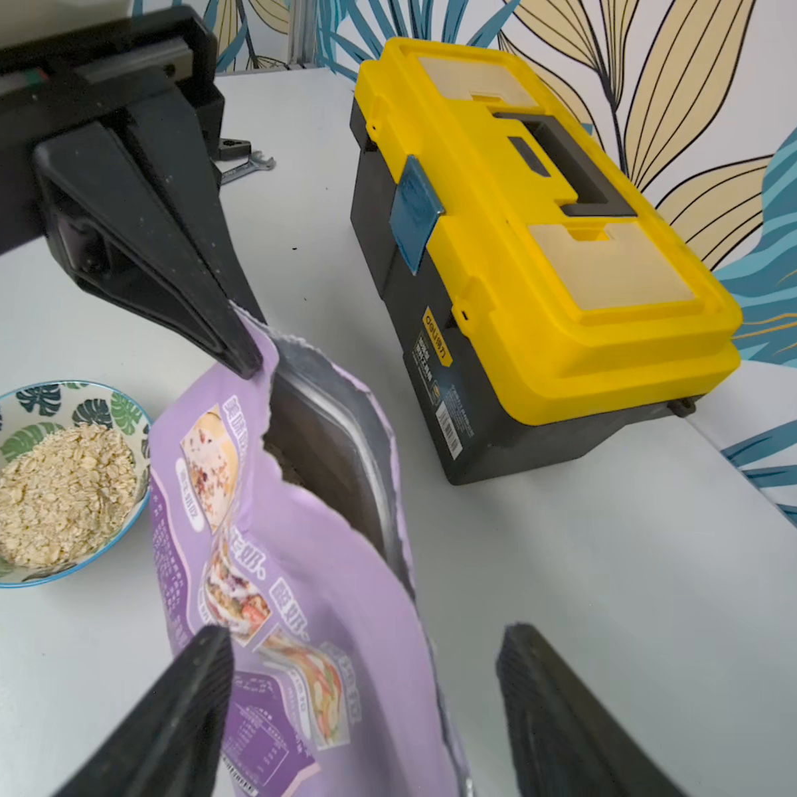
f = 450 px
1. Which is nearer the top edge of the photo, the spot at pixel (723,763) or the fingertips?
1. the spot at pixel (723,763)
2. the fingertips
2. the fingertips
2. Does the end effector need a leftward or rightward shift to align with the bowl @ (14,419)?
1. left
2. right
1. left
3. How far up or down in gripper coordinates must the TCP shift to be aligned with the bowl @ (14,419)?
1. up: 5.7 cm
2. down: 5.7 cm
2. down: 5.7 cm
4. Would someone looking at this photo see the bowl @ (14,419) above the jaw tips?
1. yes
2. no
1. yes
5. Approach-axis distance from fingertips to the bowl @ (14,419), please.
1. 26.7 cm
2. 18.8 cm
2. 18.8 cm
